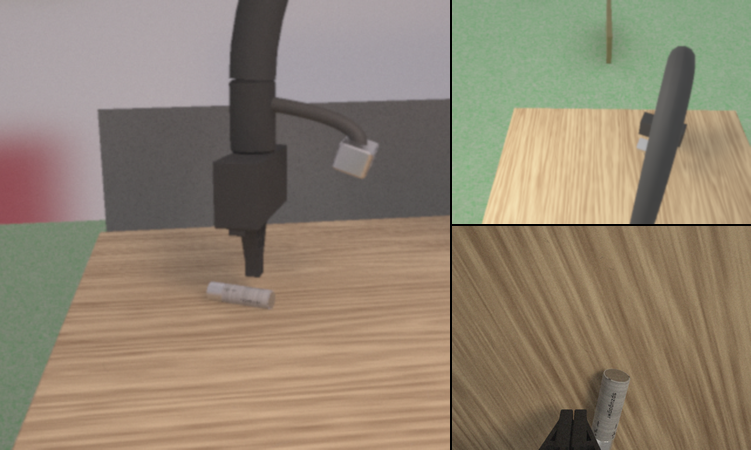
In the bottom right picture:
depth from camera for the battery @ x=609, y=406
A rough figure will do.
Roughly 5 inches
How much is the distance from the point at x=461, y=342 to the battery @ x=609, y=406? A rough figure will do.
Roughly 4 inches
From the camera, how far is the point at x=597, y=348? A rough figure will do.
Roughly 6 inches
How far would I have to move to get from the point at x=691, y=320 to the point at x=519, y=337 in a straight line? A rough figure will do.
Roughly 5 inches
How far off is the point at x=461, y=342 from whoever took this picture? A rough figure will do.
Roughly 5 inches
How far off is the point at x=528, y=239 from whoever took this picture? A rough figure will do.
Roughly 5 inches
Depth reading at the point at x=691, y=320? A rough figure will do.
Roughly 5 inches
